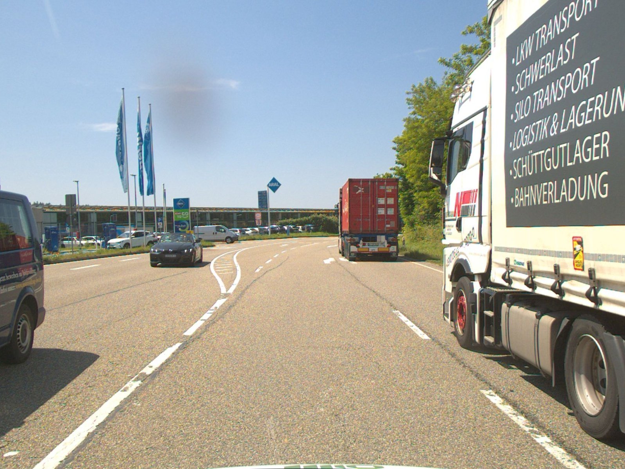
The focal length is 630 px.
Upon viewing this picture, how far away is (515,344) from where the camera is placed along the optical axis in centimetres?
679

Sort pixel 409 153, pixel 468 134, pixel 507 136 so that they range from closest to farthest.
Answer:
pixel 507 136 → pixel 468 134 → pixel 409 153

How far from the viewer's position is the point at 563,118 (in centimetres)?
515

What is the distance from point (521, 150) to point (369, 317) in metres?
5.78

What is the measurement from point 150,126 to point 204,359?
40.7 metres

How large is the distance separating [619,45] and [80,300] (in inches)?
473

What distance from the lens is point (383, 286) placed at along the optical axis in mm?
18255

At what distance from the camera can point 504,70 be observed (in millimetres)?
7329

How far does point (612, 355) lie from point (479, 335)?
10.4 feet

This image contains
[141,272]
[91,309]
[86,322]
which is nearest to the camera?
[86,322]

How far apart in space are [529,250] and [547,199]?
0.63 m

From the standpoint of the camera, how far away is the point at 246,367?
714 centimetres

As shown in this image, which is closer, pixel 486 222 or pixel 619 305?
pixel 619 305

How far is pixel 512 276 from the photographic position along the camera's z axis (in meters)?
6.43

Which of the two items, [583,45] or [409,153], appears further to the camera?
[409,153]

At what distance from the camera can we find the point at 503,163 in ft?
23.1

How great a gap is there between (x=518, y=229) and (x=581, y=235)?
140 centimetres

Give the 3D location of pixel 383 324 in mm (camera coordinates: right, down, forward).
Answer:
(1173, 1438, 10556)

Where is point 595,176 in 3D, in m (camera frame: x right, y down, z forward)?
(2.06, -0.40, 4.65)

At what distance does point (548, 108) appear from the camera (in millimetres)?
5505

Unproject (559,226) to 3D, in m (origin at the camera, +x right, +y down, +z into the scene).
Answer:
(2.07, -0.06, 5.34)

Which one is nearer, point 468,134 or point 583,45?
point 583,45

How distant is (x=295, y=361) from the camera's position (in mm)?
7568
